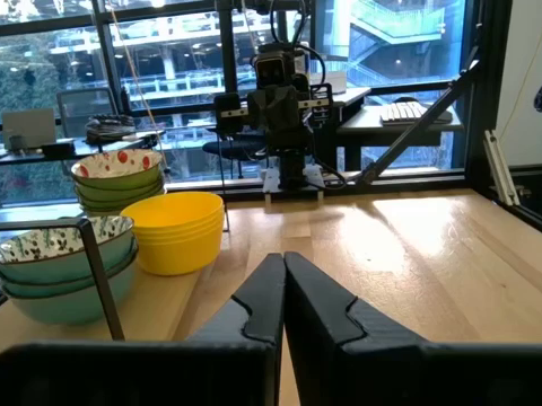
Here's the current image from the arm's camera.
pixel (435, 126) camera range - 100.2cm
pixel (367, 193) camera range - 77.2cm
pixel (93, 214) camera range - 46.5cm
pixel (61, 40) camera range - 299.4cm
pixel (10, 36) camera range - 295.9cm
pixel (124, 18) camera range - 300.6cm
